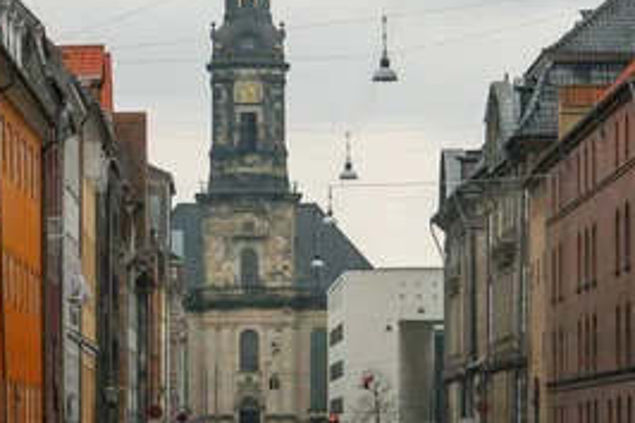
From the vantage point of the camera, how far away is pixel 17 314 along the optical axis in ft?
210

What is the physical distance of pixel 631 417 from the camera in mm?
76462

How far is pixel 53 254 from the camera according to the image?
75.9m

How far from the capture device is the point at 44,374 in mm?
72020

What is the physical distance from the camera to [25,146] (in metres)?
66.6

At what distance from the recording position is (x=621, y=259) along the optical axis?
78.7 metres

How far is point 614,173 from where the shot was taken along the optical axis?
262 ft

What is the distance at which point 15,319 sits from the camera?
208ft
